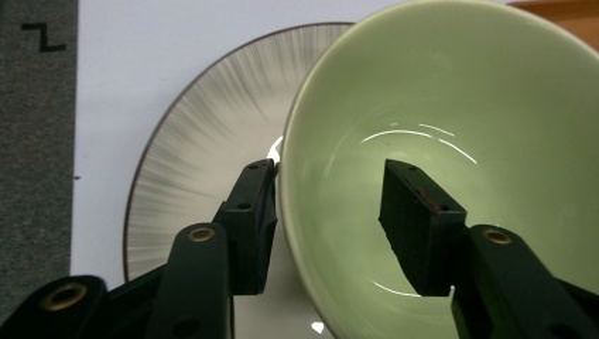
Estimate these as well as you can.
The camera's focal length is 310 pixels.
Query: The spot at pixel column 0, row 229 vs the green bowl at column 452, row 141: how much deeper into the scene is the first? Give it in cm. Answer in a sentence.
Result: The spot at pixel column 0, row 229 is 52.8 cm farther back.
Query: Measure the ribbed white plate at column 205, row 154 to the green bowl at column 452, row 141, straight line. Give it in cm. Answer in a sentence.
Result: I'd say 11.4 cm.
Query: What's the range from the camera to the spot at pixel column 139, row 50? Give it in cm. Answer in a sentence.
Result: Its depth is about 16.5 cm.
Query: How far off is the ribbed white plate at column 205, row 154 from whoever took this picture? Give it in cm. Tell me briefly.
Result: Approximately 14.0 cm.
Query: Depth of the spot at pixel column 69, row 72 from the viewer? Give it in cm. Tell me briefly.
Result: Close to 77.3 cm.
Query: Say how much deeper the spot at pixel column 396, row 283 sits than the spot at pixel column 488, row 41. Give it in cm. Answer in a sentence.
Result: The spot at pixel column 396, row 283 is farther by 2.4 cm.
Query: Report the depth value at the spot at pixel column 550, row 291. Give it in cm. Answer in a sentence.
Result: I'd estimate 5.1 cm.
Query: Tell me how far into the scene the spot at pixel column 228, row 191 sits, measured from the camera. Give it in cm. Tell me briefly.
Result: About 14.4 cm.
